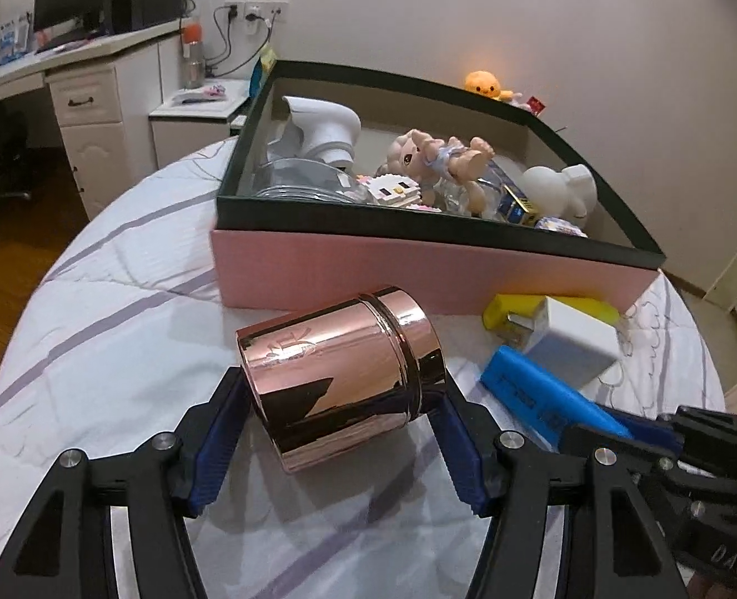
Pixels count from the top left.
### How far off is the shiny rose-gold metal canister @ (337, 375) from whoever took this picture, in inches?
3.2

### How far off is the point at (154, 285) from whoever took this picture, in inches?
5.5

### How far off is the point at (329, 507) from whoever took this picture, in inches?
4.1

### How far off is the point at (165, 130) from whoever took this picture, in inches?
34.5

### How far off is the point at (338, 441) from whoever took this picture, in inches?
3.3

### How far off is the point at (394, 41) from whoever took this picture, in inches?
38.8

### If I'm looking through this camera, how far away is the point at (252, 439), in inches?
4.4

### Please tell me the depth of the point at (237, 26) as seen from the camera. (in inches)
35.4

